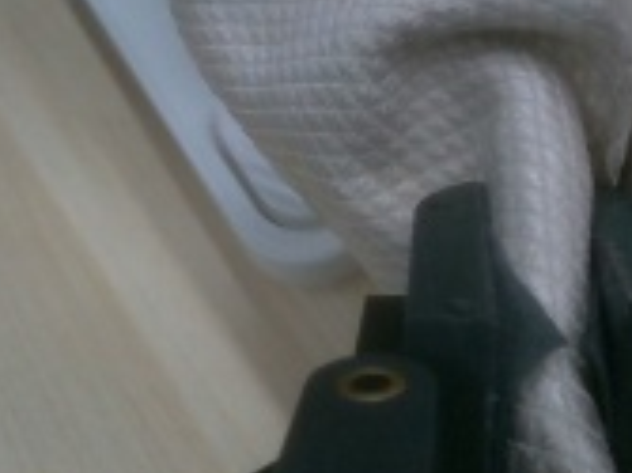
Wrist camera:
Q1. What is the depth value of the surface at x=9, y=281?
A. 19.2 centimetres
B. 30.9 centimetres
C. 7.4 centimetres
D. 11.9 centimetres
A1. A

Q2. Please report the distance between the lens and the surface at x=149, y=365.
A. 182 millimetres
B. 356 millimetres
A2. A

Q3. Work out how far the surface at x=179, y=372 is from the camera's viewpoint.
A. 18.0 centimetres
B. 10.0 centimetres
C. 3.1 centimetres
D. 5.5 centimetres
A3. A

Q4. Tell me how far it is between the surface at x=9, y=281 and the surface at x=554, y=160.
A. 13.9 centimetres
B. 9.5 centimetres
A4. A

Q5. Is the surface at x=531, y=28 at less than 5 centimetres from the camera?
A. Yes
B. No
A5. B

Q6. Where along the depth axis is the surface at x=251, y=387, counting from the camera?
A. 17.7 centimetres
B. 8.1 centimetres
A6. A

